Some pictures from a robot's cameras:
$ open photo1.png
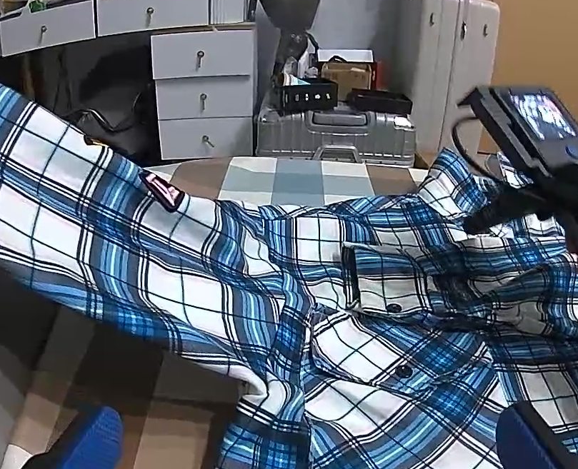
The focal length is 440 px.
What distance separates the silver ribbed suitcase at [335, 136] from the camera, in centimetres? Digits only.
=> 120.7
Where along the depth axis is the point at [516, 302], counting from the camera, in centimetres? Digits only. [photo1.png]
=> 33.5
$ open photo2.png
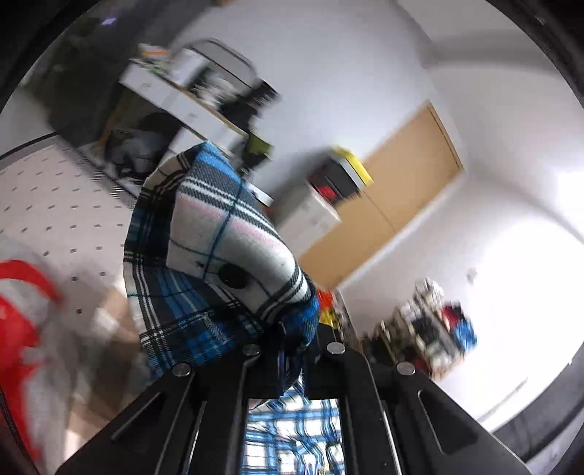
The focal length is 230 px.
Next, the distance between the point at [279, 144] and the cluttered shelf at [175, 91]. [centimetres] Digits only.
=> 89.6
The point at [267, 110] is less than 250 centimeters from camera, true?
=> yes
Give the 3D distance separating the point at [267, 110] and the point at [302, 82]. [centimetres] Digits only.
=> 33.7
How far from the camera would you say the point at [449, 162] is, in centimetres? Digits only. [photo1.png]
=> 49.3
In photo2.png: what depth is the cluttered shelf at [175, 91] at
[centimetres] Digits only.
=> 87.7
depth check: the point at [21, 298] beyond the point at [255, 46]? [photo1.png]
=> no
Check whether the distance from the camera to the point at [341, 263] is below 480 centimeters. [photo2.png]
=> yes
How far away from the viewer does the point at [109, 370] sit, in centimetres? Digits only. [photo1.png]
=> 27.5
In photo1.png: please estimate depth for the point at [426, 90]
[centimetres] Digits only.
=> 133.1
